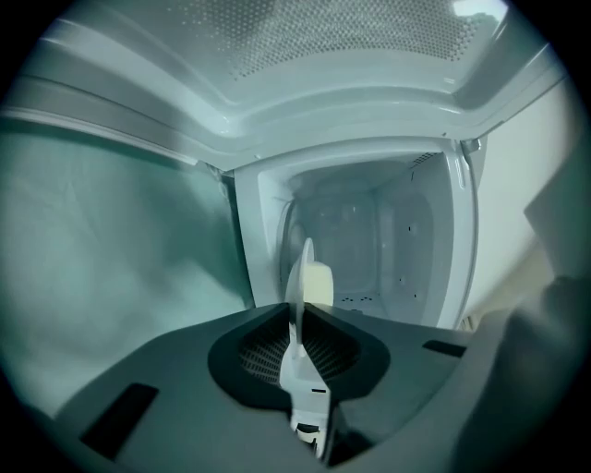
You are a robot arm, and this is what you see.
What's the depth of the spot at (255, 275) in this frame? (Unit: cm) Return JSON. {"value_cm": 14.2}
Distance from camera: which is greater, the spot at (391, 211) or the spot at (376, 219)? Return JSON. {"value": "spot at (376, 219)"}
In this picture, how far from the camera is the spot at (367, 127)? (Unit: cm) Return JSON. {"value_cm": 7.5}
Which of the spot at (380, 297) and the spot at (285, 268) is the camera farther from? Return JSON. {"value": "spot at (380, 297)"}
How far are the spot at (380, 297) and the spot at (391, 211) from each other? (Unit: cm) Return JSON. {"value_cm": 22.2}
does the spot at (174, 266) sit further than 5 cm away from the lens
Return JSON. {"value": true}
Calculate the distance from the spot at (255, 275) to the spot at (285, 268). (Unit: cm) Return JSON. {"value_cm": 3.6}
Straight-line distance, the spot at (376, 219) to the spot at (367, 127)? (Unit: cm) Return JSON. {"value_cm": 29.3}
